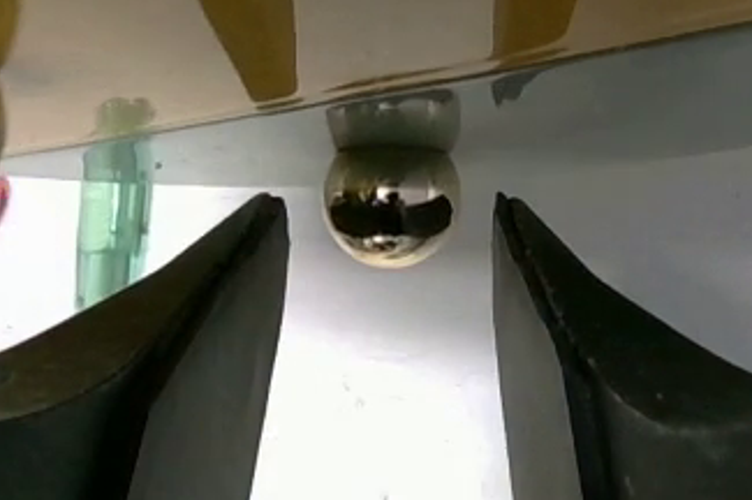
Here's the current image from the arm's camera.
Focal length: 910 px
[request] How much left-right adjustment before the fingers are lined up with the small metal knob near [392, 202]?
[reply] right by 0.1cm
